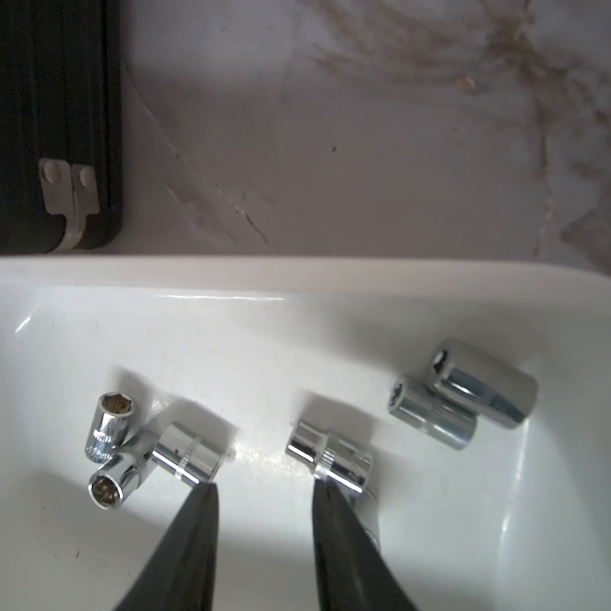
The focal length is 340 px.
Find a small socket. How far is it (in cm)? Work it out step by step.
Location: (116, 406)
Opposite edges: (91, 423), (127, 433)
Span in pixels = √((127 − 91)² + (433 − 423)²) = 37 px
Real span ≈ 1.6 cm
Depth = focal length × real span / span in pixels = 340 × 1.6 / 37 = 14.7 cm
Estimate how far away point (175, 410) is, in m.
0.148
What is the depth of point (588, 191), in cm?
10.0
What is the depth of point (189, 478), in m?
0.139
